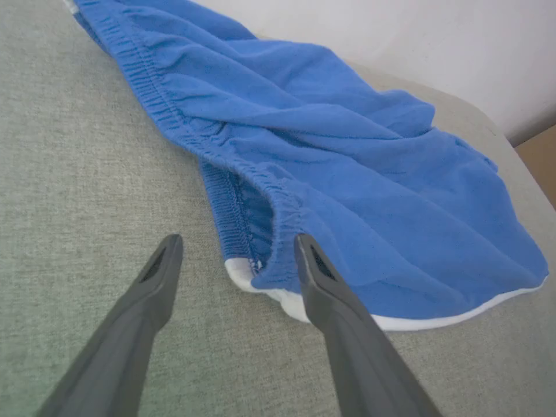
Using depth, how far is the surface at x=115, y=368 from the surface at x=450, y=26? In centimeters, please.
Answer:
approx 63.8cm
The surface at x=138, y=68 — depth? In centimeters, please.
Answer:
It's 13.5cm away.
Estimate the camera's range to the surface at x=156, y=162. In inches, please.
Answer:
The camera is 5.7in from the surface at x=156, y=162.
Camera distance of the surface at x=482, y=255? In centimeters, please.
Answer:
20.4cm, roughly.
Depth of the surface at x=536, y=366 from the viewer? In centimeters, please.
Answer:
I'd say 23.7cm.
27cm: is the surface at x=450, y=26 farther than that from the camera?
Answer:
yep
